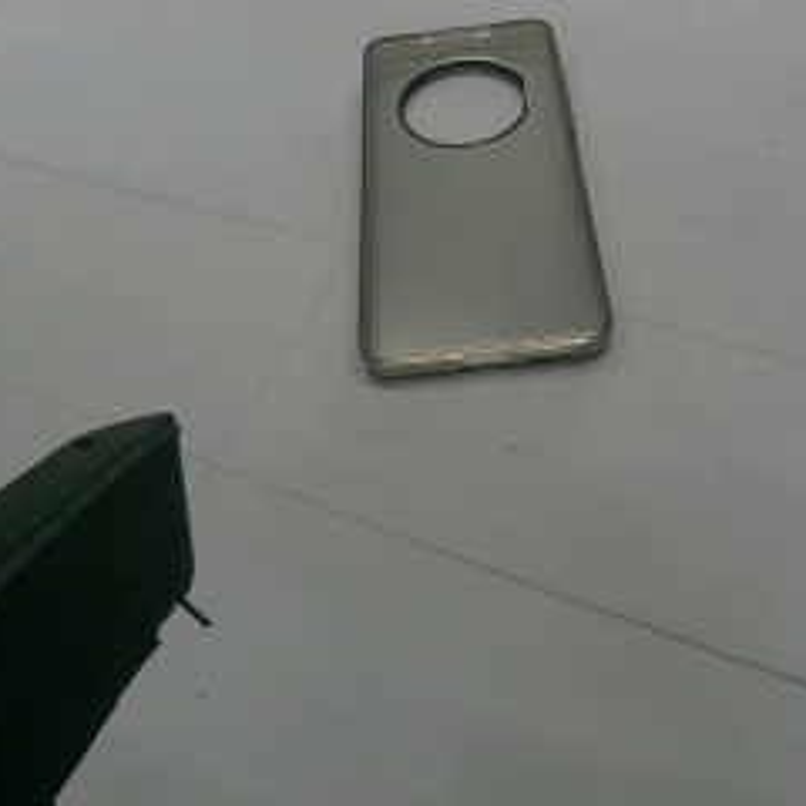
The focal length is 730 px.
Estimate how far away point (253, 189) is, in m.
0.284
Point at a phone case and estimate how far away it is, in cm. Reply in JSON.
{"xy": [485, 293], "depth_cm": 24.5}
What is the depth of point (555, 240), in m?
0.255
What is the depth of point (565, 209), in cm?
26.2
